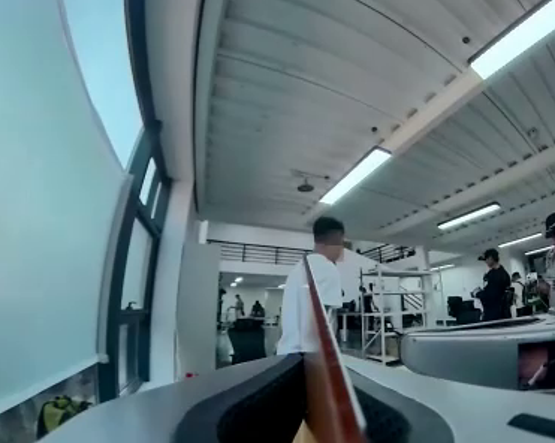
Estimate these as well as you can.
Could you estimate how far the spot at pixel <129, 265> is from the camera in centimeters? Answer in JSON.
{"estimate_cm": 165}
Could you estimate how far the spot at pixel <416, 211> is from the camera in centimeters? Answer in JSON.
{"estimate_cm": 368}
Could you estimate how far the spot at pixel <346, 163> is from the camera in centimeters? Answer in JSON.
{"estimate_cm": 265}
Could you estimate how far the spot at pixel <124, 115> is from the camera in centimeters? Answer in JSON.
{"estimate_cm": 134}
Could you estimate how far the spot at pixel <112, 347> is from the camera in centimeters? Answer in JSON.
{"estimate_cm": 112}
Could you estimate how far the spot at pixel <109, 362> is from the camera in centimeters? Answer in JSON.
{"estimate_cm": 107}
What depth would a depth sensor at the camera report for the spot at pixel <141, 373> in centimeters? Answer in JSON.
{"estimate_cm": 172}
